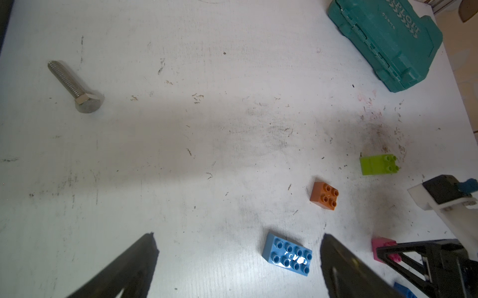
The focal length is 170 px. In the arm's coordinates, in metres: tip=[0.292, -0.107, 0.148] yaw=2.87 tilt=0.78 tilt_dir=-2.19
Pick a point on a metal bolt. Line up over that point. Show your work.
Metal bolt: at (75, 87)
Where the gripper would land: (205, 215)
Offset right in the image ≈ -0.158 m
Offset up in the image ≈ 0.140 m
Image right, in the arm's axes = (cos(yaw), sin(yaw)) = (cos(2.87), sin(2.87)) = (-0.963, 0.268)
Image up, in the arm's axes = (-sin(yaw), cos(yaw)) = (-0.268, -0.963)
Move = offset right * image right + offset up * image up = -0.158 * (-0.963, 0.268) + 0.140 * (-0.268, -0.963) = (0.115, -0.177) m
New position = tip + move = (0.292, -0.107) + (0.115, -0.177) = (0.407, -0.284) m
Distance to move = sqrt(0.115^2 + (-0.177)^2) = 0.211 m
Already lined up (within 0.02 m)? 0.211 >= 0.02, so no
